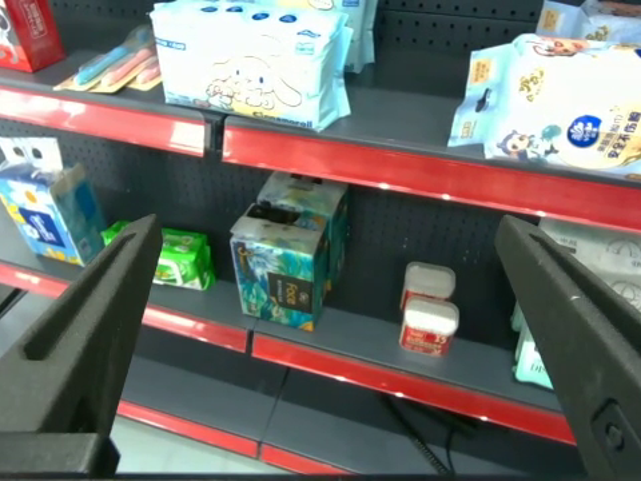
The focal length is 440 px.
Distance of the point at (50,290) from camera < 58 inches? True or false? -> true
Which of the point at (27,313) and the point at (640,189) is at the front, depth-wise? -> point at (640,189)
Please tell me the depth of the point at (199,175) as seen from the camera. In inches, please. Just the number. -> 35.1
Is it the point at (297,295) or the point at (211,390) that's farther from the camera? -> point at (211,390)
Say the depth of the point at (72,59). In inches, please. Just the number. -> 23.8
